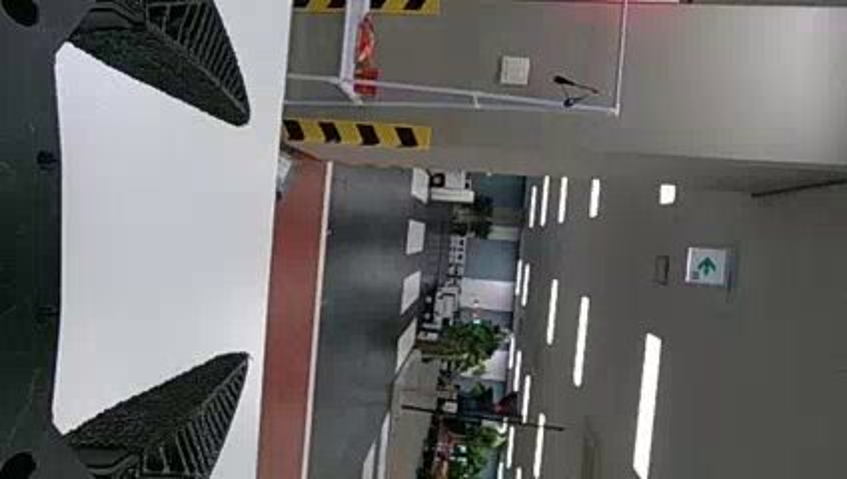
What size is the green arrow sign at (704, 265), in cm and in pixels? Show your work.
Real span: about 25.6 cm
Edges: (686, 264), (728, 267)
Span in pixels = sqrt((728 - 686)^2 + (267 - 264)^2) = 42 px
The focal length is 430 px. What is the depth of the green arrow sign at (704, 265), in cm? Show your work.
Distance from the camera = focal length * real span / span in pixels = 430 * 25.6 / 42 = 262.1 cm
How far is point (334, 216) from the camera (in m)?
3.463
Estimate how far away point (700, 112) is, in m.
1.872
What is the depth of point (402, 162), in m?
2.628
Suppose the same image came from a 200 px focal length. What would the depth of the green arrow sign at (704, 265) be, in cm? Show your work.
Distance from the camera = focal length * real span / span in pixels = 200 * 25.6 / 42 = 121.9 cm
